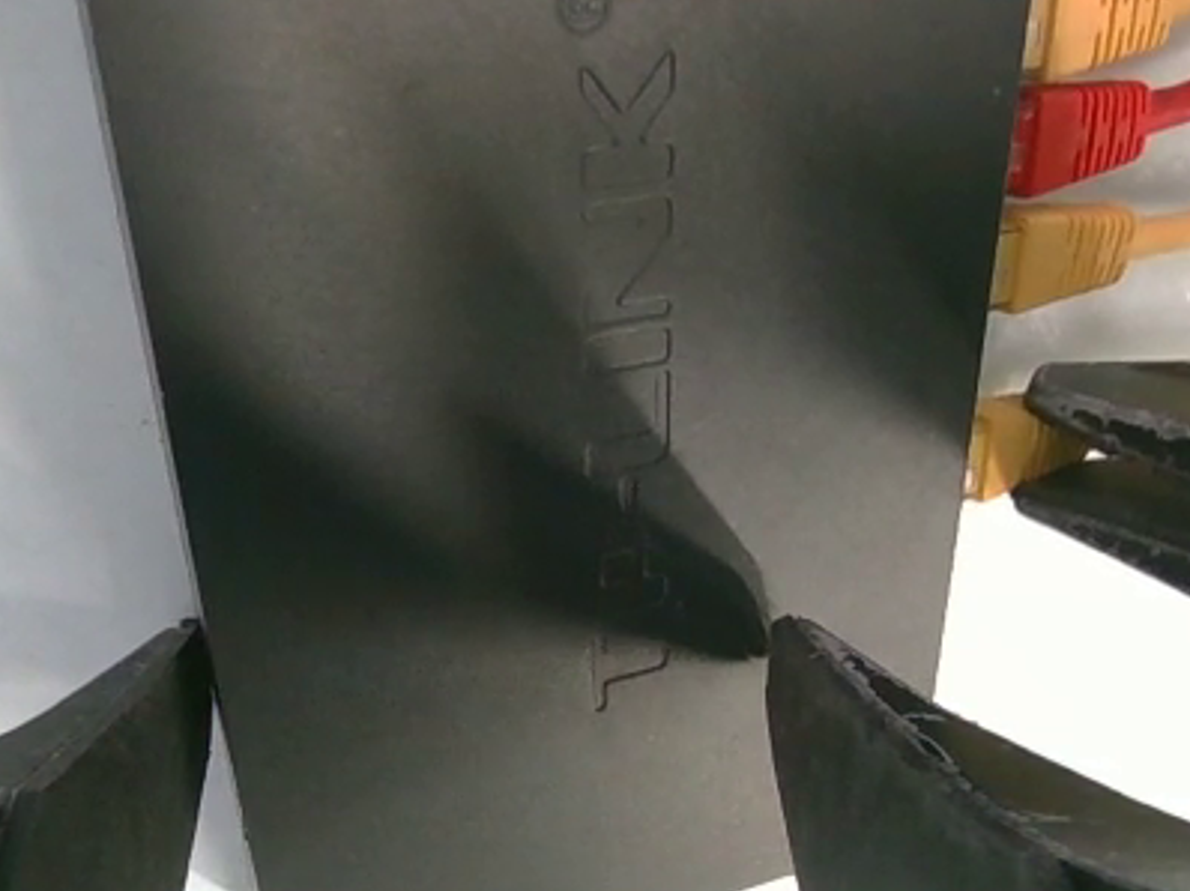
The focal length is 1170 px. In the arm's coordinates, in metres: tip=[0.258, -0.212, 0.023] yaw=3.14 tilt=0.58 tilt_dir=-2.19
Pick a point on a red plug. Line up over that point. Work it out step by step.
Red plug: at (1080, 130)
Where the gripper would land: (495, 653)
Error right in the image ~ 0.084 m
Error up in the image ~ 0.061 m
Image right, in the arm's axes = (cos(yaw), sin(yaw)) = (cos(3.14), sin(3.14)) = (-1.000, 0.002)
Image up, in the arm's axes = (-sin(yaw), cos(yaw)) = (-0.002, -1.000)
Move = error right * image right + error up * image up = 0.084 * (-1.000, 0.002) + 0.061 * (-0.002, -1.000) = (-0.084, -0.061) m
Target = tip + move = (0.258, -0.212) + (-0.084, -0.061) = (0.174, -0.273) m
Length of the move = sqrt((-0.084)**2 + (-0.061)**2) = 0.104 m
Lined up before moving (within 0.02 m)? 0.104 >= 0.02, so no
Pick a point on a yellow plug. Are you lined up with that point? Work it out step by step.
Yellow plug: at (1015, 446)
Where the gripper would land: (495, 653)
Error right in the image ~ 0.078 m
Error up in the image ~ 0.018 m
Image right, in the arm's axes = (cos(yaw), sin(yaw)) = (cos(3.14), sin(3.14)) = (-1.000, 0.002)
Image up, in the arm's axes = (-sin(yaw), cos(yaw)) = (-0.002, -1.000)
Move = error right * image right + error up * image up = 0.078 * (-1.000, 0.002) + 0.018 * (-0.002, -1.000) = (-0.078, -0.018) m
Target = tip + move = (0.258, -0.212) + (-0.078, -0.018) = (0.180, -0.230) m
Length of the move = sqrt((-0.078)**2 + (-0.018)**2) = 0.080 m
Lined up (within 0.02 m)? 0.080 >= 0.02, so no
